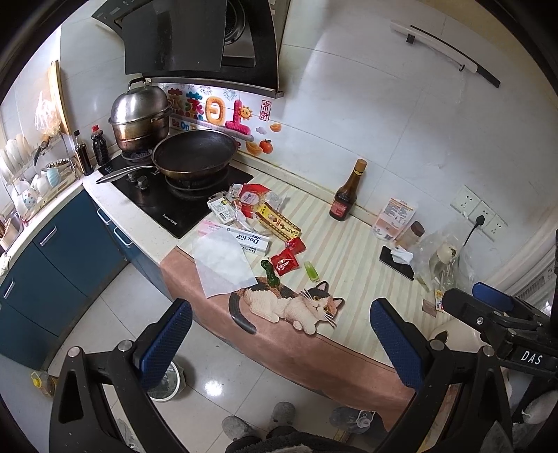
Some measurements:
Estimate the distance between the camera and the white Doctor box at pixel x=249, y=240. 598 millimeters or so.
Guess how far the white paper bag at pixel x=223, y=267 is from the lens. It's about 567 millimeters away.
Let me know the depth of the green pepper at pixel x=270, y=274. It's roughly 568 millimeters from the lens.
Has the wok at pixel x=195, y=153 got more than 940 millimeters of space between it and the camera? No
The striped counter mat at pixel x=352, y=244 — depth? Approximately 705 millimeters.
I'd like the distance from the camera to the yellow-red wrapper at pixel x=277, y=219. The depth is 650 millimeters.
